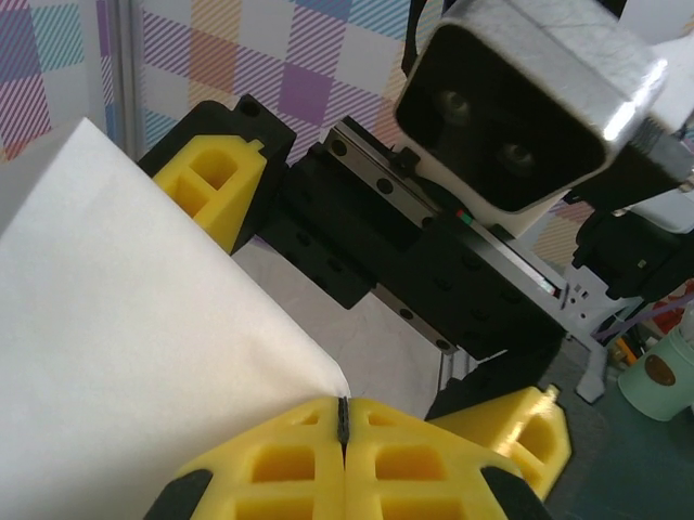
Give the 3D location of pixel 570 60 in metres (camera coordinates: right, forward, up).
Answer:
(0.041, 0.075, 0.036)

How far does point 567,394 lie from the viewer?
11.9cm

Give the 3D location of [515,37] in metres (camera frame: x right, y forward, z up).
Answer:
(0.031, 0.075, 0.040)

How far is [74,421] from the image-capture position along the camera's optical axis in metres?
0.074

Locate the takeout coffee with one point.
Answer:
(659,381)

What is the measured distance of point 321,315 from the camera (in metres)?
0.762

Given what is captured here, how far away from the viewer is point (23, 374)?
0.072 metres

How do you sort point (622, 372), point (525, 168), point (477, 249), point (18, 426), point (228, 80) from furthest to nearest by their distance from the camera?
point (228, 80) → point (622, 372) → point (477, 249) → point (525, 168) → point (18, 426)

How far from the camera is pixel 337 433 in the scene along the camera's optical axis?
0.240 ft

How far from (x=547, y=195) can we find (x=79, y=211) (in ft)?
0.317

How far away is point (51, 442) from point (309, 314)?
687 millimetres

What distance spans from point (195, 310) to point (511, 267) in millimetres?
95

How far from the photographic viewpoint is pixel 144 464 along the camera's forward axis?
0.080m

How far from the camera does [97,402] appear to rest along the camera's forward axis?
0.075 metres

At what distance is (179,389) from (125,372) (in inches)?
0.40

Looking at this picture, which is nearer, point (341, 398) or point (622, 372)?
point (341, 398)

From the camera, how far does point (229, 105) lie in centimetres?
79.3

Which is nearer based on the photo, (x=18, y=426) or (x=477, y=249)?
(x=18, y=426)
